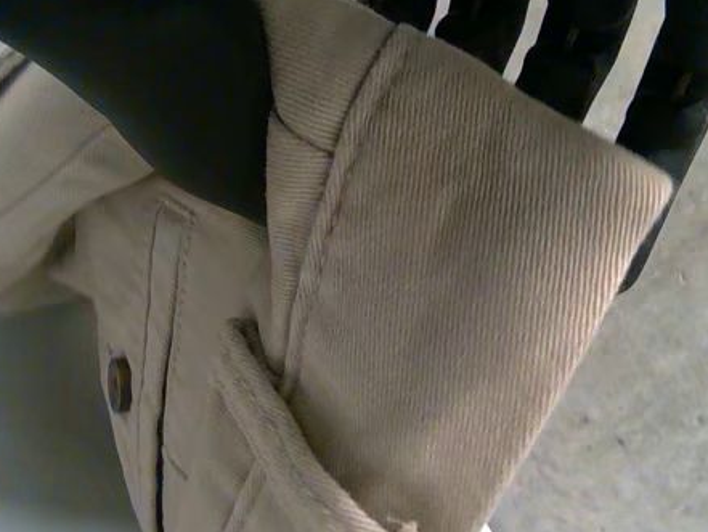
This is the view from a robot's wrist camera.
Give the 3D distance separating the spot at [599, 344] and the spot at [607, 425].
3.2 in
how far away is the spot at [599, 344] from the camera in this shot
24.8 in
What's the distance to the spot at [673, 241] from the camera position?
23.8 in
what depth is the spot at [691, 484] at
22.2 in
